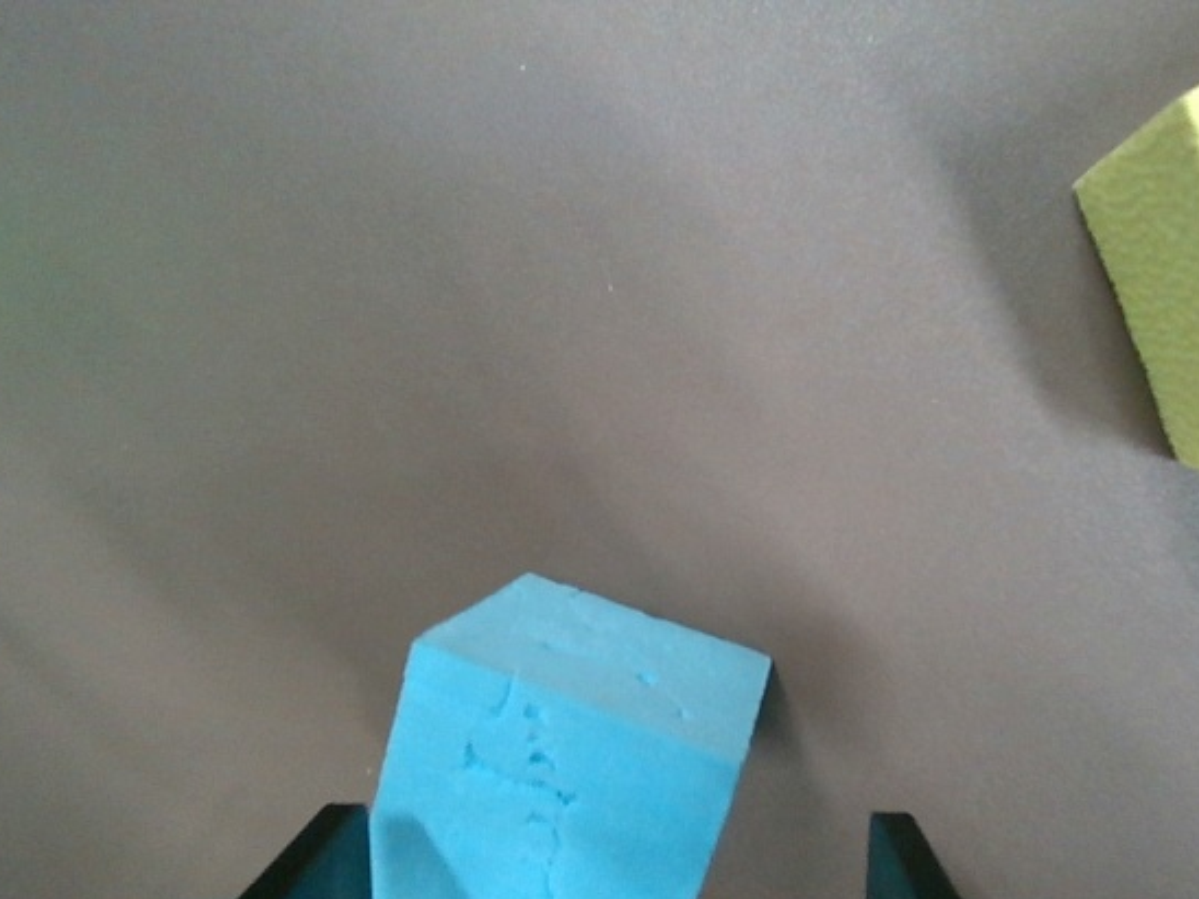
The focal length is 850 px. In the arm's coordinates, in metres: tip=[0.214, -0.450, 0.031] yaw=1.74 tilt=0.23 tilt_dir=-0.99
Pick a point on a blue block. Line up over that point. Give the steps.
Blue block: at (569, 799)
Spot straight below the gripper: (620, 854)
Gap right in the image ≈ -0.005 m
Gap up in the image ≈ 0.019 m
Image right, in the arm's axes = (cos(yaw), sin(yaw)) = (cos(1.74), sin(1.74)) = (-0.168, 0.986)
Image up, in the arm's axes = (-sin(yaw), cos(yaw)) = (-0.986, -0.168)
Move = gap right × image right + gap up × image up = -0.005 × (-0.168, 0.986) + 0.019 × (-0.986, -0.168) = (-0.018, -0.008) m
New position = tip + move = (0.214, -0.450) + (-0.018, -0.008) = (0.196, -0.458) m
Length of the move = √((-0.018)² + (-0.008)²) = 0.01970 m
Lined up before the move (within 0.02 m)? 0.01970 < 0.02, so yes
